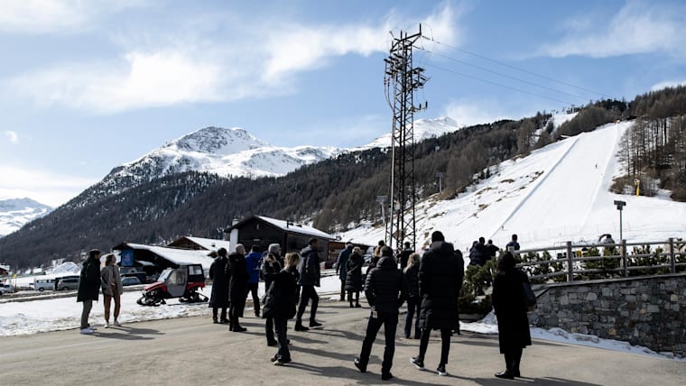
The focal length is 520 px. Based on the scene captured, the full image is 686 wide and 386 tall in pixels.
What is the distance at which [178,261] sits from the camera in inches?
2002

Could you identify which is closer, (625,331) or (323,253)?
(625,331)

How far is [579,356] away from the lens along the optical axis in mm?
9148

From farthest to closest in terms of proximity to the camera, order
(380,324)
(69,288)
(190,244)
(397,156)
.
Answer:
1. (190,244)
2. (69,288)
3. (397,156)
4. (380,324)

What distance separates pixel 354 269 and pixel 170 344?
538 cm

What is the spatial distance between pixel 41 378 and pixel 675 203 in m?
61.0

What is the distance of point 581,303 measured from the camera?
1426cm

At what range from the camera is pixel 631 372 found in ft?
26.3

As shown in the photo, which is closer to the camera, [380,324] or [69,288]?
[380,324]

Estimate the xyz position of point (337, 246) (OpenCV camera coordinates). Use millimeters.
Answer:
(-785, 7184, 68938)

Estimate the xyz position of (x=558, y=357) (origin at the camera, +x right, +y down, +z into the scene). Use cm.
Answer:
(378, 289, 904)

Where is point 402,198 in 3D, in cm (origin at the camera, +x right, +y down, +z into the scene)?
(310, 31, 2705)

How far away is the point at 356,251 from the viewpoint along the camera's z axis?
1315 cm

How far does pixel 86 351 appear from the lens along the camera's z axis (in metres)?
8.75

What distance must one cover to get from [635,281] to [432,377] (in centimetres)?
1114

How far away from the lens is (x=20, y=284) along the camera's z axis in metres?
70.4

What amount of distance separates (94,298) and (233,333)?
3281 millimetres

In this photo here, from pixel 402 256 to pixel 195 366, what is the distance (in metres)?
6.43

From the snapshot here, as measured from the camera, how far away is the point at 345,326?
1170 cm

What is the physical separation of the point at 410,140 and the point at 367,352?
2144 cm

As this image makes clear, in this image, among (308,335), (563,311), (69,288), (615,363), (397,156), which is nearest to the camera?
(615,363)

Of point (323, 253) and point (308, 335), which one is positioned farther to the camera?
point (323, 253)

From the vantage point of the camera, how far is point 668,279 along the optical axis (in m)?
16.1
